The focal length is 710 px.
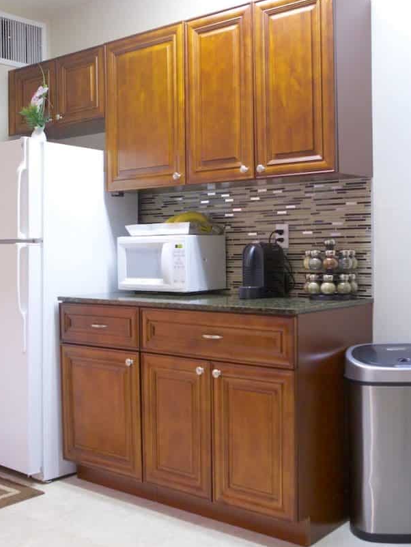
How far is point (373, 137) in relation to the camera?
3042 millimetres

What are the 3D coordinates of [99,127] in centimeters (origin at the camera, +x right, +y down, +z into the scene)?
(-58, -80, 393)

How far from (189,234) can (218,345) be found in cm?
71

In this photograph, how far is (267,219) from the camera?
3376 millimetres

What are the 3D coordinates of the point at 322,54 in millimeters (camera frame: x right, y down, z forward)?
(454, -851, 2819)

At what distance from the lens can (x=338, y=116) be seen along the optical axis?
280 cm

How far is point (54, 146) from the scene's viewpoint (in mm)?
3367

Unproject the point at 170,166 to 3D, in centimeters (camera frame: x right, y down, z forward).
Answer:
(-16, -49, 331)

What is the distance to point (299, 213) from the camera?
128 inches

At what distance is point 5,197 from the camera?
3387 mm

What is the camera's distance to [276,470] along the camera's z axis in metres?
2.59

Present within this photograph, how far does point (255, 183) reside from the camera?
333 cm

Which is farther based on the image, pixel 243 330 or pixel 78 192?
pixel 78 192

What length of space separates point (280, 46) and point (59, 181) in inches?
47.2

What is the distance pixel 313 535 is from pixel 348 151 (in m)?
1.49

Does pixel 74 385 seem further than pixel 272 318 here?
Yes

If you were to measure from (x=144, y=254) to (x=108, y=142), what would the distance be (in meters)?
0.61

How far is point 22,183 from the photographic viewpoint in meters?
3.30

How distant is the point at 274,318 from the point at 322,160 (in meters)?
0.68

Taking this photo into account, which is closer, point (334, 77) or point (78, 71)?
point (334, 77)

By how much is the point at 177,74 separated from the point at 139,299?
103 cm
